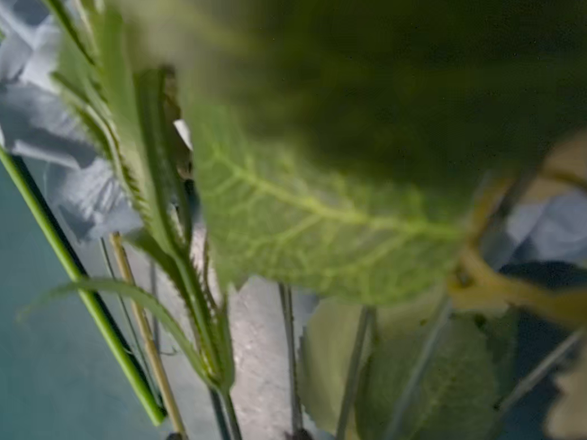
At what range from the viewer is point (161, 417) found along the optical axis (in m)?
0.152

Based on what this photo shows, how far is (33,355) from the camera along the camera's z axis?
0.539 ft

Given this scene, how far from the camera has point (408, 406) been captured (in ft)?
0.318

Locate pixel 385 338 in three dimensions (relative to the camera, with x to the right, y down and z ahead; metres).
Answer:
(0.023, 0.029, 0.102)

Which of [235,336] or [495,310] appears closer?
[495,310]

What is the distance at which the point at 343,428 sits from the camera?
10.7cm

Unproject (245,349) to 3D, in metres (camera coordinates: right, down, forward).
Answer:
(-0.020, 0.048, 0.147)

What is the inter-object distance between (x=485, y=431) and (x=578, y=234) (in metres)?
0.050

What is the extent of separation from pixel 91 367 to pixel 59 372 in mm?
20

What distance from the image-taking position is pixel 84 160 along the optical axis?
0.338ft

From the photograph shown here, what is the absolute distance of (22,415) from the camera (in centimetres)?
16.6

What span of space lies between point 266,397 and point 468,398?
7.6 centimetres

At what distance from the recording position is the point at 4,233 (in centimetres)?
16.6

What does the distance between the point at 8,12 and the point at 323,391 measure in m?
0.124

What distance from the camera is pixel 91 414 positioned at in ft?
0.522

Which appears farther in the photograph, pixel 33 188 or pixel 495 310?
pixel 33 188

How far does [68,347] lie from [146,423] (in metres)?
0.051

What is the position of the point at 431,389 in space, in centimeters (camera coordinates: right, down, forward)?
(3.2, 3.8, 9.6)

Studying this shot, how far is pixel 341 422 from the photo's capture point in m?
0.107

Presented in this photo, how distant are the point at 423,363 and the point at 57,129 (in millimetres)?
116
